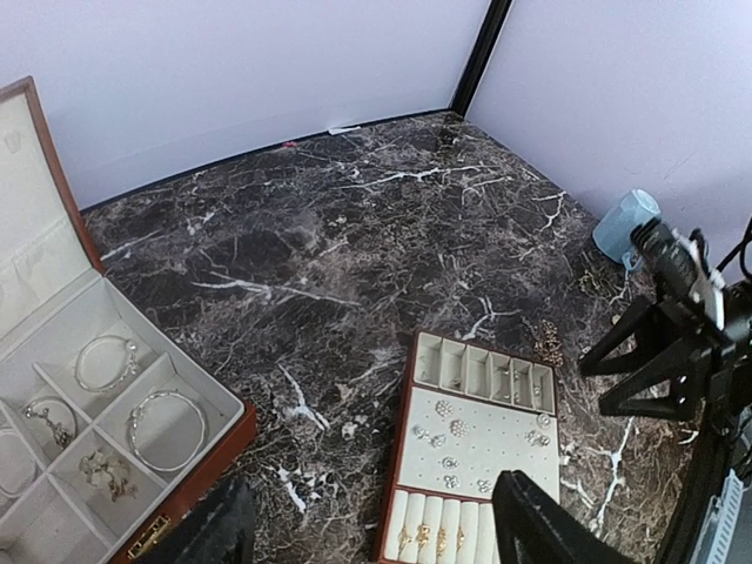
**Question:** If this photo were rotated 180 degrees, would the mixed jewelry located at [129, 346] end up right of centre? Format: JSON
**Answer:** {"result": "yes"}

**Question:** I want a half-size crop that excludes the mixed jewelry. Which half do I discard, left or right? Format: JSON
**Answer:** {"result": "left"}

